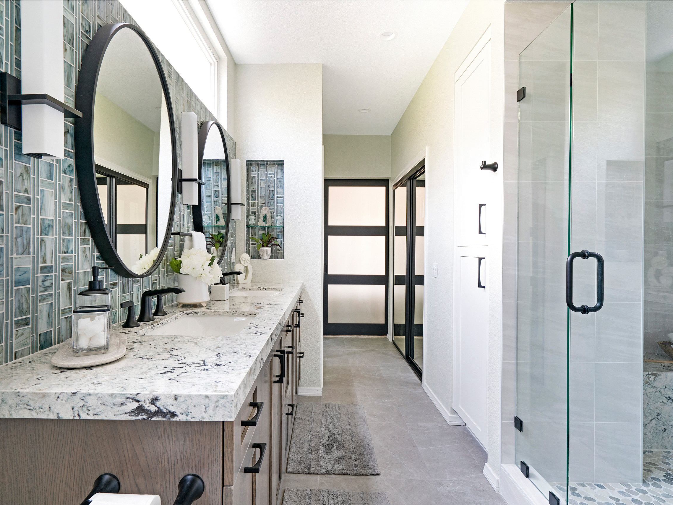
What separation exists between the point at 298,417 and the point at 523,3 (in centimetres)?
281

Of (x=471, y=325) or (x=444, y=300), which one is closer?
(x=471, y=325)

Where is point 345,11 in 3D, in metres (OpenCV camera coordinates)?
(0.05, -1.55, 2.44)

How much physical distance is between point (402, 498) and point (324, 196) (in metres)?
3.95

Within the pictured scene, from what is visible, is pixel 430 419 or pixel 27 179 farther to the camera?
pixel 430 419

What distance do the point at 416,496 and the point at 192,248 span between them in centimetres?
166

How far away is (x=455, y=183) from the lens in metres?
2.59

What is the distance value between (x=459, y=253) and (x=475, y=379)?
0.80 m

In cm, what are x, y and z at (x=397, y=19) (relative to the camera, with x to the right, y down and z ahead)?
(40, -154, 252)

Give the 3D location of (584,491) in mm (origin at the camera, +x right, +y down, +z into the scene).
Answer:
(955, 921, 1494)

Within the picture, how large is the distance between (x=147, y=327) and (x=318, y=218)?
1984mm

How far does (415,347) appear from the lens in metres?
3.91

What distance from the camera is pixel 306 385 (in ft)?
10.5

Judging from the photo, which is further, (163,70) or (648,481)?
(163,70)

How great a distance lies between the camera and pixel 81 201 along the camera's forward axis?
3.69ft

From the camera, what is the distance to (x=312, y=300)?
10.4ft

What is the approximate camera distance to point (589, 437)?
1512 millimetres

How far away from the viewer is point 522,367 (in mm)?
1849

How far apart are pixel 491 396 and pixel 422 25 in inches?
93.5

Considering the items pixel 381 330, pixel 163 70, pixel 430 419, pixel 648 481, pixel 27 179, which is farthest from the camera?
pixel 381 330

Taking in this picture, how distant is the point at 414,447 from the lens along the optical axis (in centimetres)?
236

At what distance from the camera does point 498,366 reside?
1.93 metres

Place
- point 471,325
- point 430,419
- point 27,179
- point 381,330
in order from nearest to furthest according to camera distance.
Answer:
point 27,179 → point 471,325 → point 430,419 → point 381,330
